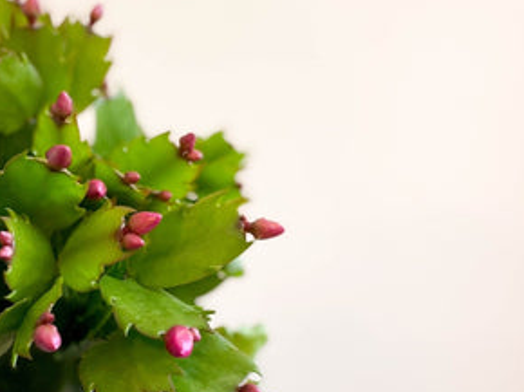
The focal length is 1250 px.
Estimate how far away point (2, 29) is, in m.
0.399
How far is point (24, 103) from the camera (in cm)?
38.6
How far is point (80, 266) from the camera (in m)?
0.349
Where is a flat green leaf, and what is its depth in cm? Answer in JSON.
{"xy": [190, 244], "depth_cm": 35.7}
